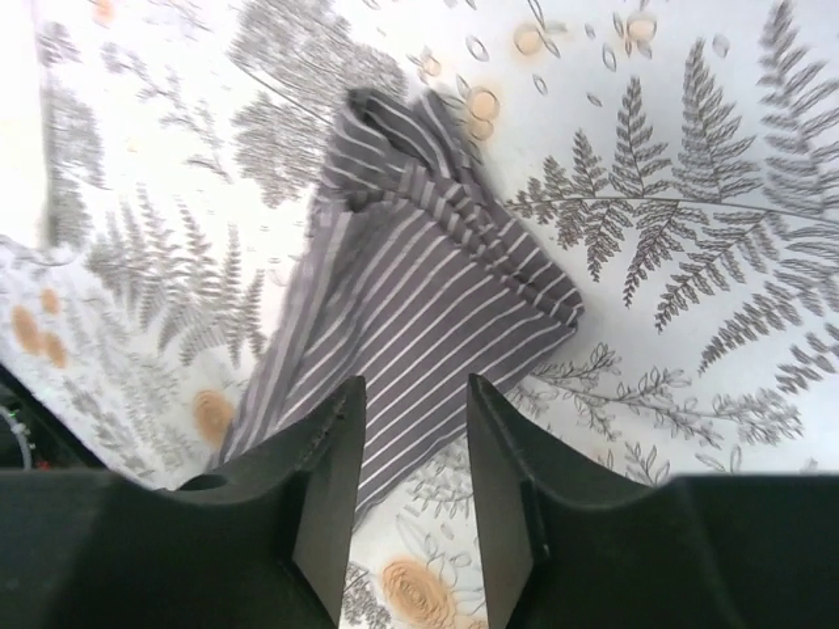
[INFO] gripper tip distance to the striped cloth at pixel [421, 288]: 57 millimetres
